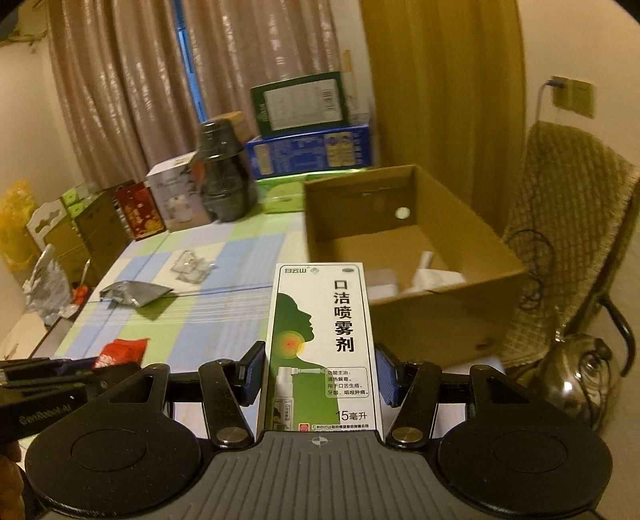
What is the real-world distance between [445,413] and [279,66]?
1633 mm

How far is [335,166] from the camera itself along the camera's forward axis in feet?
2.07

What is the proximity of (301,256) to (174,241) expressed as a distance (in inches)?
15.22

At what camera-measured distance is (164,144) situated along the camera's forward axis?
1500mm

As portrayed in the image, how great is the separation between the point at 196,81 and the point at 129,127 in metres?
0.49

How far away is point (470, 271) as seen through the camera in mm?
381

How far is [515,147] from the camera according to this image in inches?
30.01

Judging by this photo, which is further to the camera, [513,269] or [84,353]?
[84,353]

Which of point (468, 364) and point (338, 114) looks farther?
point (338, 114)

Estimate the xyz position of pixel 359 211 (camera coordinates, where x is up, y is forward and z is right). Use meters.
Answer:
(0.124, 0.554, 0.075)

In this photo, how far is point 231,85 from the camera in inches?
53.54

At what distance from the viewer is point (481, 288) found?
250 millimetres

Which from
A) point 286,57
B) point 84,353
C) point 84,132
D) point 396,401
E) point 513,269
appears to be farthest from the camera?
point 84,132

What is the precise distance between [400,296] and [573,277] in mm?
621

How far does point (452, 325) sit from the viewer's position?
277mm

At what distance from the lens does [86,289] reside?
1.04 m

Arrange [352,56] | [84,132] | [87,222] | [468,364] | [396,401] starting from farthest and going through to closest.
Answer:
[84,132] > [87,222] > [352,56] > [468,364] > [396,401]

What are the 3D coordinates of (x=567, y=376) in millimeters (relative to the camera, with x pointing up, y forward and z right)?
(-194, 416, 487)

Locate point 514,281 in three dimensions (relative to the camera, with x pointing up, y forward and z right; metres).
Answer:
(-0.004, 0.249, 0.190)

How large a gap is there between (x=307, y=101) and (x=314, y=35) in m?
1.08

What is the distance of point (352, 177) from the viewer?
0.51 metres

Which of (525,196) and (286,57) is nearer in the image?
(525,196)

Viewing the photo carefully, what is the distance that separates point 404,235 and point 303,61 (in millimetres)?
1269
